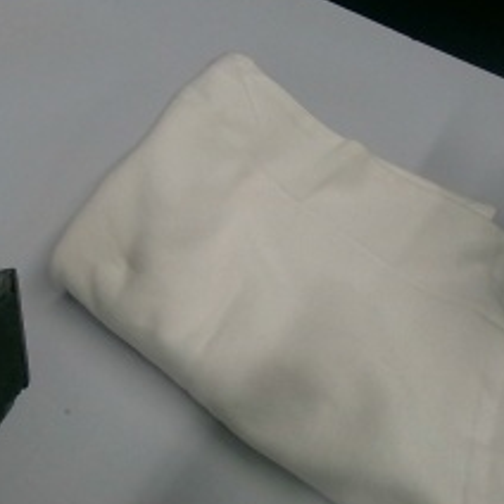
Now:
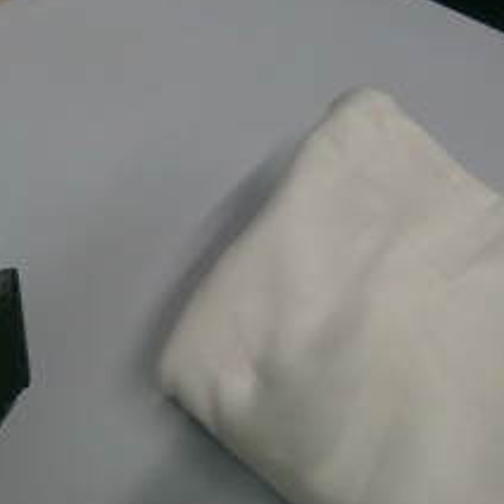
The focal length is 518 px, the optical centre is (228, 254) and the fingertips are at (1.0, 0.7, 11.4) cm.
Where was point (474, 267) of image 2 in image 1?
[319, 192]
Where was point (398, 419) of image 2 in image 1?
[241, 296]
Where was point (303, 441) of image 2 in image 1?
[160, 309]
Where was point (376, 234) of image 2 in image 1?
[235, 163]
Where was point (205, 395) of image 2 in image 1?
[86, 281]
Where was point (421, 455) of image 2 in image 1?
[256, 320]
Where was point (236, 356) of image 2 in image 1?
[111, 250]
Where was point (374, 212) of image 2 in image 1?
[234, 147]
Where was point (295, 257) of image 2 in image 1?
[162, 176]
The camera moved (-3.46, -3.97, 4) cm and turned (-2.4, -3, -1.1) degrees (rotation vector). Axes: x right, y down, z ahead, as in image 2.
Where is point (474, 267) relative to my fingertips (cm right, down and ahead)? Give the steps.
In image 1: (319, 192)
Lens distortion: small
Corrected for the turn = (319, 192) rotated by (2.4, 3, 1.1) degrees = (349, 171)
Shift in x = 349 - 474 = -125 px
Pixels from centre = 349 - 228 = 121 px
Depth = (focal length * move right - pixels from centre * move ahead) / shift = (518 * (-3.46) - 121 * 4) / (-125) = (-1792.28 - 484) / (-125) = -2276.28 / (-125) = 18.2 cm
Right of the camera = (x - centre x) * depth / focal length = (474 - 228) * 18.2 / 518 = 8.6 cm
Down from the camera = (y - centre y) * depth / focal length = (267 - 254) * 18.2 / 518 = 0.5 cm
From the fingertips = (right, down, depth) - fingertips = (8.6, 0.5, 18.2) - (1.0, 0.7, 11.4) = (7.6, -0.2, 6.8) cm
Between the fingers? no
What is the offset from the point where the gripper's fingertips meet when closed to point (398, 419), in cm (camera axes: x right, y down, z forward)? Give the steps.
In image 1: (241, 296)
Lens distortion: small
Corrected for the turn = (241, 296) rotated by (2.4, 3, 1.1) degrees = (268, 275)
Shift in y = 275 - 419 = -144 px
Pixels from centre = 275 - 254 = 21 px
Depth = (focal length * move down - pixels from centre * move ahead) / shift = (518 * (-3.97) - 21 * 4) / (-144) = (-2056.46 - 84) / (-144) = -2140.46 / (-144) = 14.9 cm
Right of the camera = (x - centre x) * depth / focal length = (398 - 228) * 14.9 / 518 = 4.9 cm
Down from the camera = (y - centre y) * depth / focal length = (419 - 254) * 14.9 / 518 = 4.7 cm
From the fingertips = (right, down, depth) - fingertips = (4.9, 4.7, 14.9) - (1.0, 0.7, 11.4) = (3.9, 4.0, 3.5) cm
Between the fingers? no
